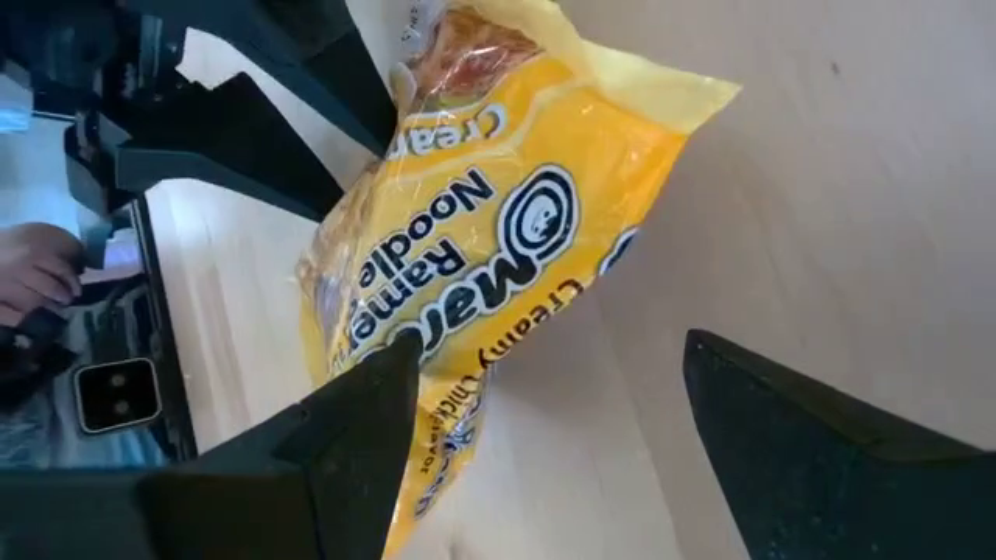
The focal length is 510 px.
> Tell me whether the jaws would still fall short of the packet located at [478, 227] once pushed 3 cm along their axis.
no
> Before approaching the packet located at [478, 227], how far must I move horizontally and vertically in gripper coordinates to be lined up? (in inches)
left 0.6, up 1.1
